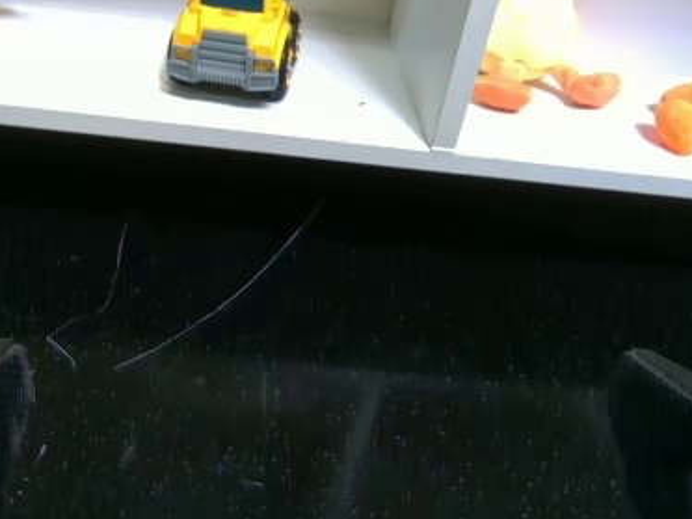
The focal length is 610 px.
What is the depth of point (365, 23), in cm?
45.3
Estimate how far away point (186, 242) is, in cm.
36.6
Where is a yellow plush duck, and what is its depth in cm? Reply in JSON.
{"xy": [538, 25], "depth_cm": 34.5}
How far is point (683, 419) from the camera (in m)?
0.079
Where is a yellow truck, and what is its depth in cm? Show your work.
Position in the image: (235, 36)
Edges: (187, 0), (300, 21)
Span in the image = sqrt((300 - 187)^2 + (21 - 0)^2) = 115 px
True span: about 6.0 cm
Distance from the camera = focal length * true span / span in the image = 610 * 6.0 / 115 = 31.8 cm
